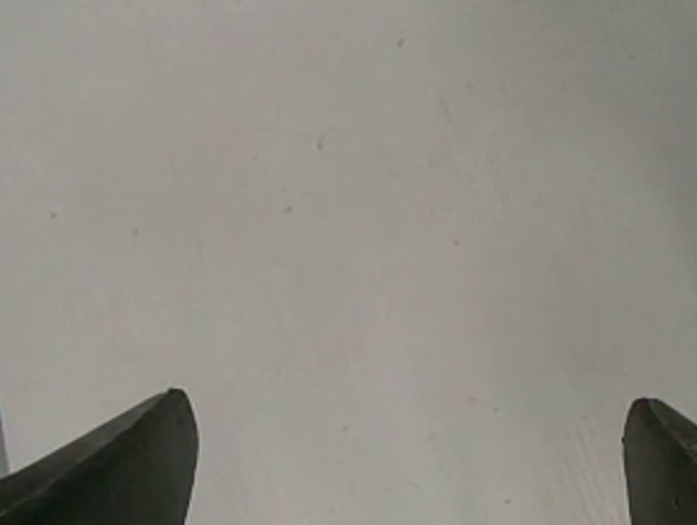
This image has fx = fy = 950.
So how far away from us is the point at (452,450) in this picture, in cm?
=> It's 35.7 centimeters away.
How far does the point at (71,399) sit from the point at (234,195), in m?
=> About 0.106 meters, straight-line.
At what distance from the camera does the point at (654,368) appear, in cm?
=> About 35.3 centimeters.
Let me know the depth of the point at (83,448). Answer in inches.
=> Maybe 4.8 inches.
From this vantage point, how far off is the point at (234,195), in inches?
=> Estimated at 16.2 inches.
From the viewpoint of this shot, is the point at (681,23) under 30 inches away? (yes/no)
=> yes
